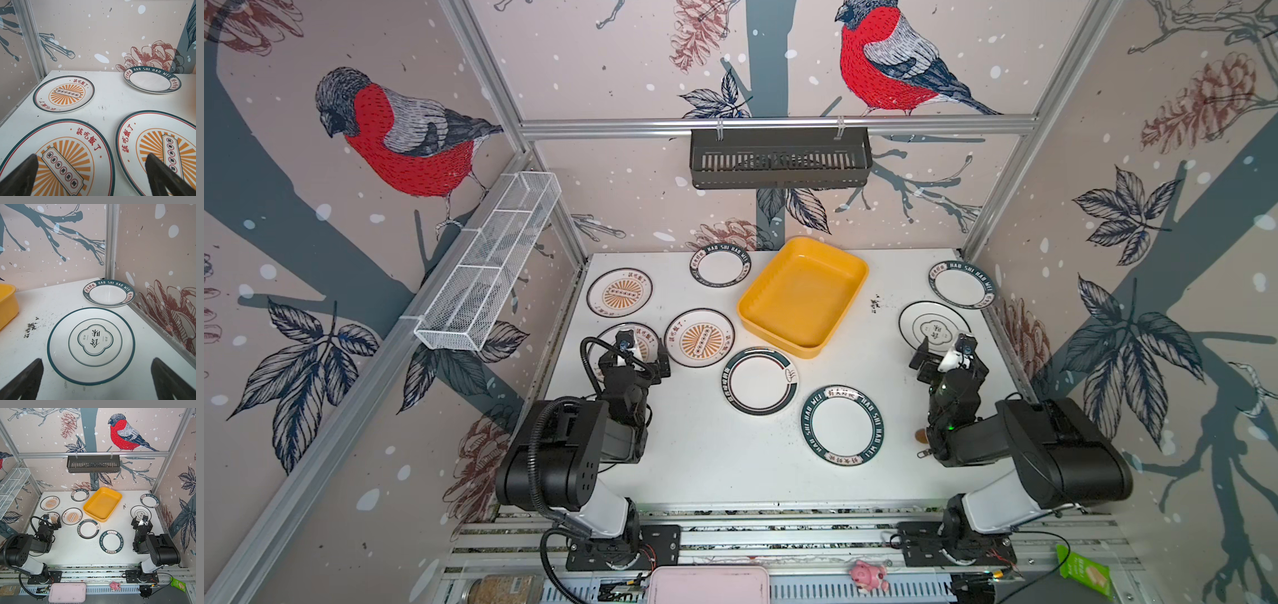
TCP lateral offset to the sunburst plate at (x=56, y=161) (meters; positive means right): -0.06
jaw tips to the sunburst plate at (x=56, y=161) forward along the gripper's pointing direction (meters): 0.06
